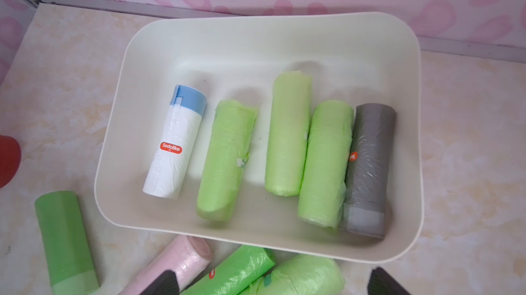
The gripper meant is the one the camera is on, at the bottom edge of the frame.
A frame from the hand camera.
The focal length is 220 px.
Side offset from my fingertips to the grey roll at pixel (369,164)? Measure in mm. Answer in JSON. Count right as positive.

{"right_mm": 115}

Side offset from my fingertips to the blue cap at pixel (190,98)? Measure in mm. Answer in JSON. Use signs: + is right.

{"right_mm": -110}

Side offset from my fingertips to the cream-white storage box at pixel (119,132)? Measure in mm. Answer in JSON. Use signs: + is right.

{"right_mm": -201}

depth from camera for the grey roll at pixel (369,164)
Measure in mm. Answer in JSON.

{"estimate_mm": 251}

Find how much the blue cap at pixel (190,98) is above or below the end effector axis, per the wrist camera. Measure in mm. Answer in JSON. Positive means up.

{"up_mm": 22}

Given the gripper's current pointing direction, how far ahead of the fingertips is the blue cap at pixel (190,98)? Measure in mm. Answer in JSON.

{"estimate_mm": 239}

